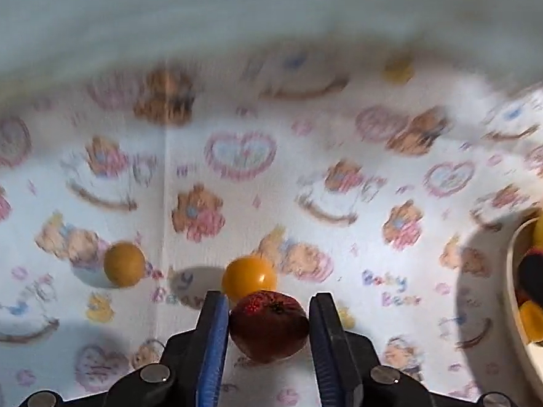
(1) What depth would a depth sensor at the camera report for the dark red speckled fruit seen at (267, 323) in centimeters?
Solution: I'd say 11.9 centimeters.
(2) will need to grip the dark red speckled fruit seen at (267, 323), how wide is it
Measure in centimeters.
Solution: Around 2.5 centimeters across.
